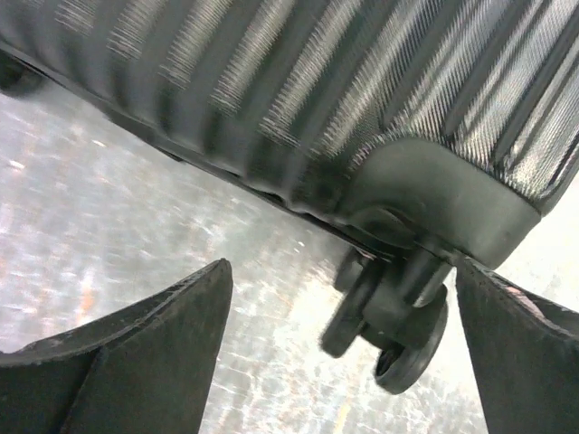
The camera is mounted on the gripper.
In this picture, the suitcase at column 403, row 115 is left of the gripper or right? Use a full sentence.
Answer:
Relative to the gripper, the suitcase is on the right.
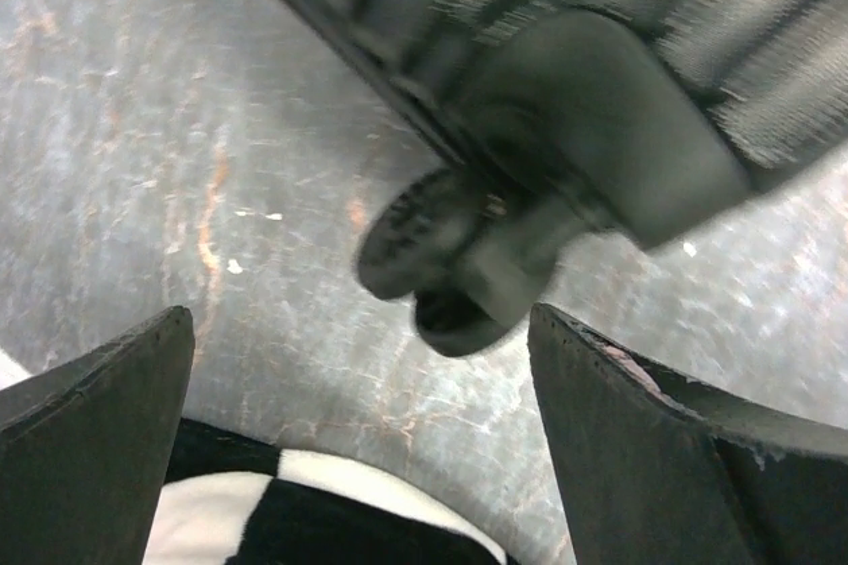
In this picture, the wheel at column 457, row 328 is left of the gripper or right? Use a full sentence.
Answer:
Relative to the gripper, the wheel at column 457, row 328 is on the right.
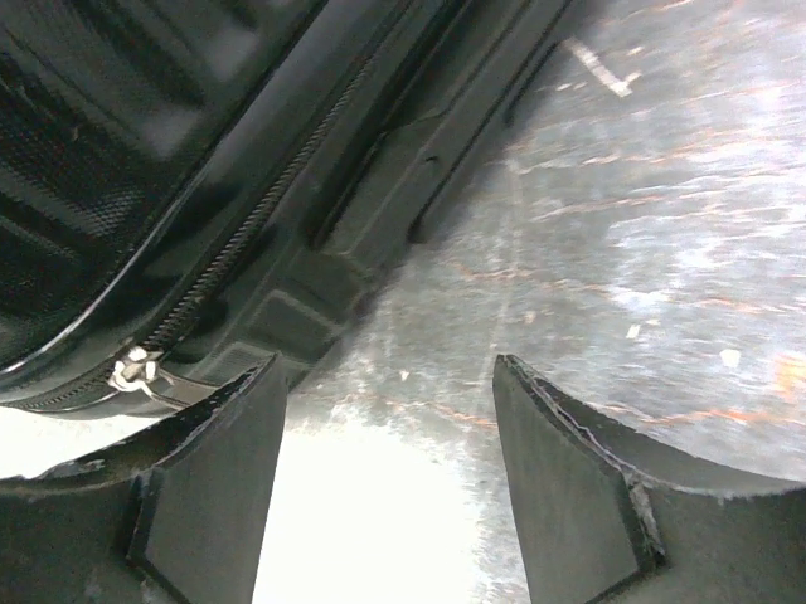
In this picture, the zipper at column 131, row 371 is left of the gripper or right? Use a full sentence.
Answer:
Relative to the gripper, the zipper at column 131, row 371 is on the left.
